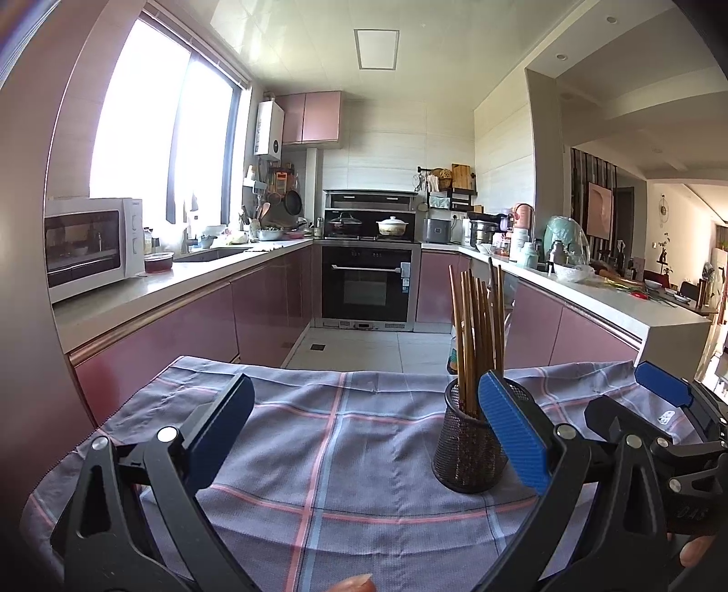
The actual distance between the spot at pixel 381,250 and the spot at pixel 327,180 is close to 1.04 metres.
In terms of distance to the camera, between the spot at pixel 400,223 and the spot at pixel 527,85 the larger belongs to the spot at pixel 400,223.
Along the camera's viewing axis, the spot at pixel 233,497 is 0.19 metres out.
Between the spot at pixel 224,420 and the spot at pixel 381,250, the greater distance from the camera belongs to the spot at pixel 381,250.
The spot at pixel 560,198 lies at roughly 1.49 metres from the camera.
